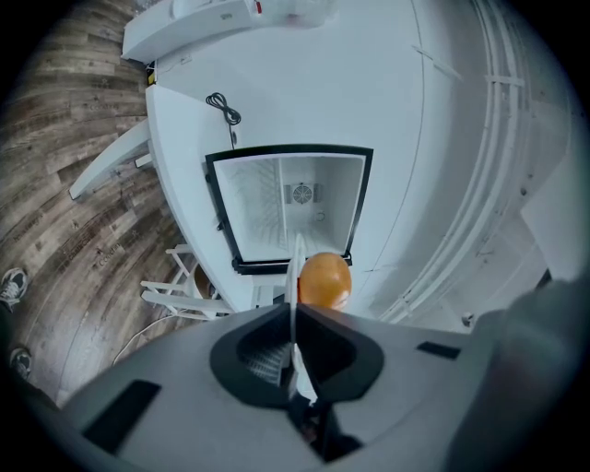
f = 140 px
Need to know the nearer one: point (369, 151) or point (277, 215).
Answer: Point (369, 151), I think.
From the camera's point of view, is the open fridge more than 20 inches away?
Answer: yes
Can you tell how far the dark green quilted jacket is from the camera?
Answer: I can't answer that: there isn't a dark green quilted jacket in the photo.
